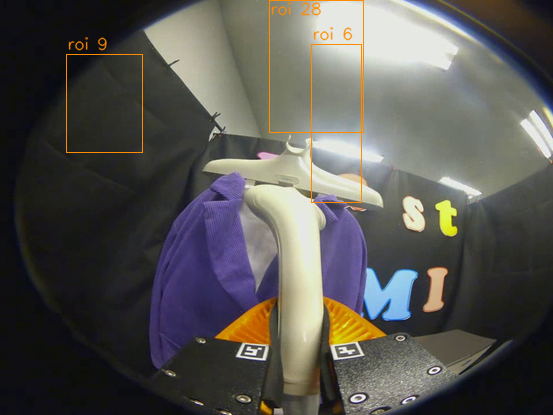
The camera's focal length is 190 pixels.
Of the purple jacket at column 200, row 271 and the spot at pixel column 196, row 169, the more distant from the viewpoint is the spot at pixel column 196, row 169.
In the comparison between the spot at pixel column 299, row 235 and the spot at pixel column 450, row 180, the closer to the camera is the spot at pixel column 299, row 235.
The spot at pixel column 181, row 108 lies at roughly 0.86 meters from the camera.
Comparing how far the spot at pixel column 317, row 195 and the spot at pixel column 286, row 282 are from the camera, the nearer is the spot at pixel column 286, row 282.
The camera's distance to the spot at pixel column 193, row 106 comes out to 0.96 meters.
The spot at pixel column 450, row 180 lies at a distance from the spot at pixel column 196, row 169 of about 3.83 meters.
